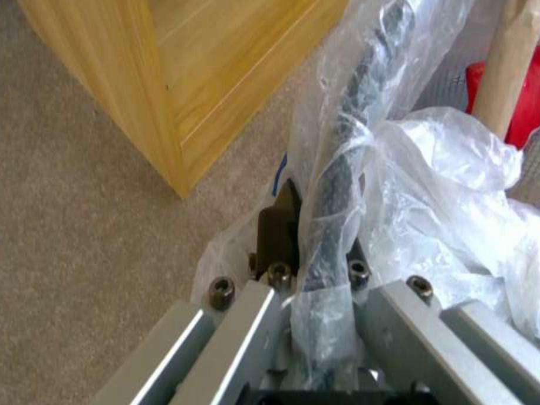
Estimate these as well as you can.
In this image, the depth of the spot at x=257, y=131 is roughly 523 millimeters.
The real-world distance between the spot at x=227, y=102 and the spot at x=49, y=101 is approximately 333 millimeters.
Comparing how far the spot at x=108, y=327 and the spot at x=273, y=130 are from the camera, the nearer is the spot at x=108, y=327.
The spot at x=23, y=182 appears at a camera distance of 442 millimeters.
